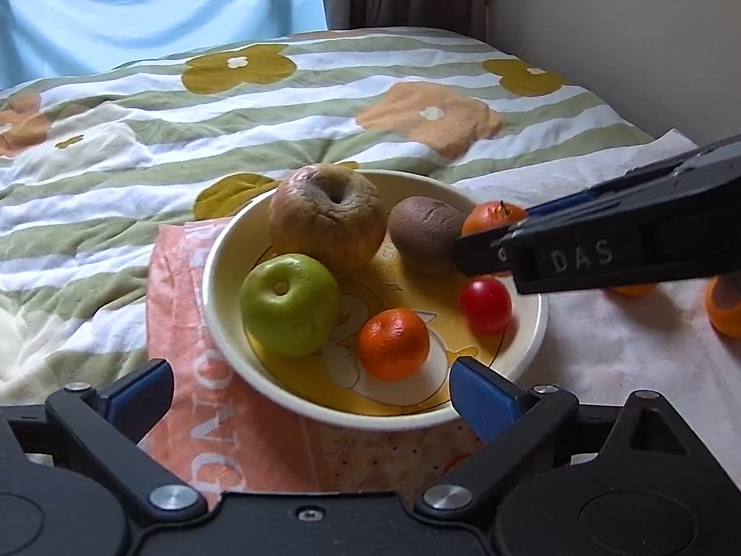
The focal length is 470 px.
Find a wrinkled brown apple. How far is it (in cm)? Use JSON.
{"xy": [325, 212], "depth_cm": 25.3}
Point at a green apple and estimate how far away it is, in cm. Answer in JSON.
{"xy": [290, 299], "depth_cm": 22.5}
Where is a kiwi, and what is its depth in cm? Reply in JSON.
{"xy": [425, 226], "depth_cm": 27.9}
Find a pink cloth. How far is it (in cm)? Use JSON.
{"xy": [221, 436], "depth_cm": 22.0}
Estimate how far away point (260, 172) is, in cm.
73.6
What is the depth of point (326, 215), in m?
0.252
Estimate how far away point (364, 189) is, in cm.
27.2
